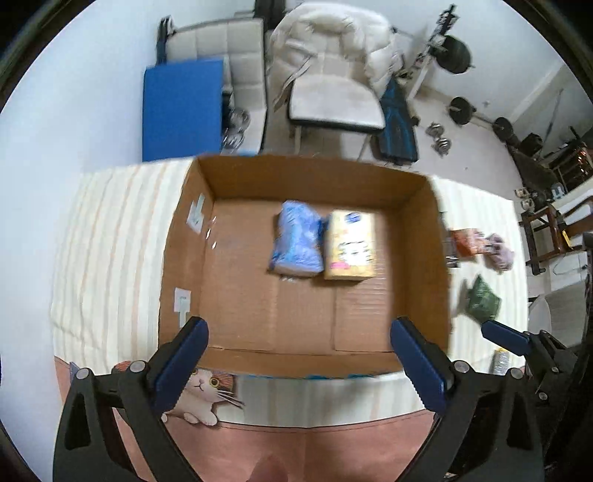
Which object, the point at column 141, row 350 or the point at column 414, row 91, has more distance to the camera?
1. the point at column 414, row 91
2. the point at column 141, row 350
1.
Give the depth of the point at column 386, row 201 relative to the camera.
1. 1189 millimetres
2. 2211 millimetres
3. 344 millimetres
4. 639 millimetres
3.
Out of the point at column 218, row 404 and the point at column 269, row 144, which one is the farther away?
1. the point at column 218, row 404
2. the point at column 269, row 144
2.
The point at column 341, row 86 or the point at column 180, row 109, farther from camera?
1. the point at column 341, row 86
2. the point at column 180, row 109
1.
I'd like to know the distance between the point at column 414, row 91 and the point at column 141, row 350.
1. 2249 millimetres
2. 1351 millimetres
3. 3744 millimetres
1.
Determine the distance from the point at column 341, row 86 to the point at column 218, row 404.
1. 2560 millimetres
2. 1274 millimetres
2.
